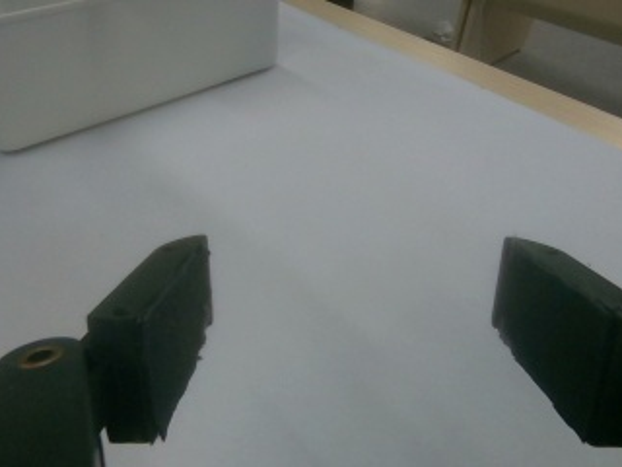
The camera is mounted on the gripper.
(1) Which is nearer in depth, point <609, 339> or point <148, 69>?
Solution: point <609, 339>
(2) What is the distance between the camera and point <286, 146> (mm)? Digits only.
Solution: 333
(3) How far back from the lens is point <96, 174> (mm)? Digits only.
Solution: 307
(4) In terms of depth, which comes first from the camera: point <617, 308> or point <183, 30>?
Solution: point <617, 308>
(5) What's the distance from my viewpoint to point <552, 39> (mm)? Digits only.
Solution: 2171
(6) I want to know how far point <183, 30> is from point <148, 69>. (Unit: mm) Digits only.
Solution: 42
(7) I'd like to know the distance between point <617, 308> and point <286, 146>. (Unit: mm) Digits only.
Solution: 286
